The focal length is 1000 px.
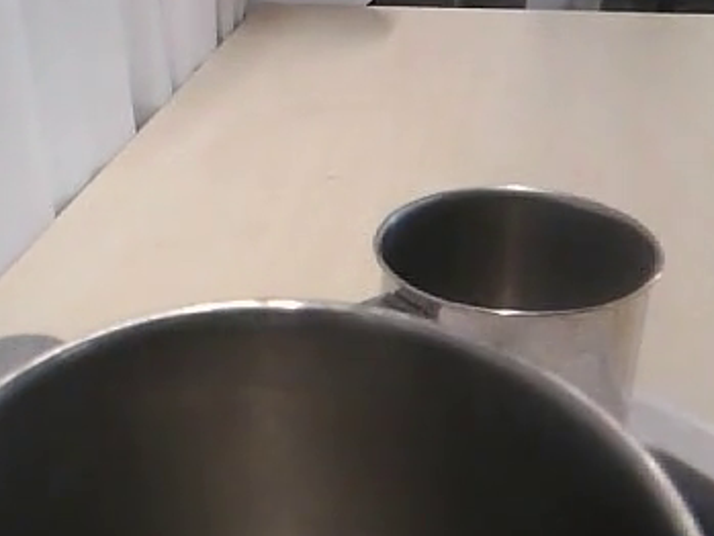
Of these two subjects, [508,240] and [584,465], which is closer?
[584,465]

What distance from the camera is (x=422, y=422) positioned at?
0.367 feet

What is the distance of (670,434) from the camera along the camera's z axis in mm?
351

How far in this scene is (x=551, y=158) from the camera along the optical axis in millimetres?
583

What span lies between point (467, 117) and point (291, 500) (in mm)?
541

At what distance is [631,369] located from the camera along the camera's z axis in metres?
0.313

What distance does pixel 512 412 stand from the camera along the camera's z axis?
0.105 metres

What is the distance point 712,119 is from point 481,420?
1.877ft

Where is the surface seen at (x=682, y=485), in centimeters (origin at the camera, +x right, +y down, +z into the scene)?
(3.4, 2.3, 10.8)

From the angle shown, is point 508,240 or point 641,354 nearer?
point 508,240

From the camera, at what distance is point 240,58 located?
2.492 feet

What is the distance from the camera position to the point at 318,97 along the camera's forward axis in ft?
2.224

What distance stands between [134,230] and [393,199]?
0.448 ft

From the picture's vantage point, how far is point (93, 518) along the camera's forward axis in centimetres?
11.3

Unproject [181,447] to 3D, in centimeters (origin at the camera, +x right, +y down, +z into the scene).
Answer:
(-2.0, 2.1, 11.5)

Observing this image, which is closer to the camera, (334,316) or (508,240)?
(334,316)

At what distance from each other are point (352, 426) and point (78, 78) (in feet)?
1.538

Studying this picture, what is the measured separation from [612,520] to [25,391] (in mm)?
61

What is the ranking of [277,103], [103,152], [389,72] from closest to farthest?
[103,152], [277,103], [389,72]

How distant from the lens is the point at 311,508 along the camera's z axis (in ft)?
0.389

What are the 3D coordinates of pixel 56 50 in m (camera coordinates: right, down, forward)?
(-0.156, -0.113, 0.514)

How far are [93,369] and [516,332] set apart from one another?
0.189m

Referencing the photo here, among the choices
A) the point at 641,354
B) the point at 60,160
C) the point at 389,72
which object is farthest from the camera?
the point at 389,72
